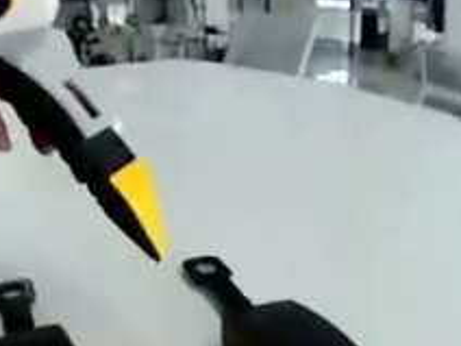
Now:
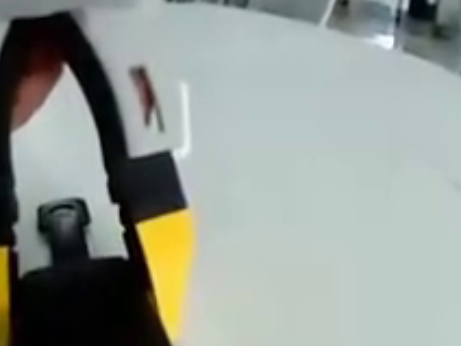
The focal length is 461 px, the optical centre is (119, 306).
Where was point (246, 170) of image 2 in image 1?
[309, 223]
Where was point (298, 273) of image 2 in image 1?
[380, 297]
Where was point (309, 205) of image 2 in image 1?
[366, 247]
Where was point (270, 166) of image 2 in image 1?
[324, 218]
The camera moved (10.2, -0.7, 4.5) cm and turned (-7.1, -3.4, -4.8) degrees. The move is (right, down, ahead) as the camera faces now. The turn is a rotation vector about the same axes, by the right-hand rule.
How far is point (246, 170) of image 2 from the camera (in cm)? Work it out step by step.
Same point in image 1: (309, 223)
Lens distortion: too large to triangulate
Depth by eye ≈ 29.7 cm
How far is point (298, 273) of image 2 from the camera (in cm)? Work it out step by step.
Same point in image 1: (380, 297)
Lens distortion: too large to triangulate
Depth by eye ≈ 21.2 cm
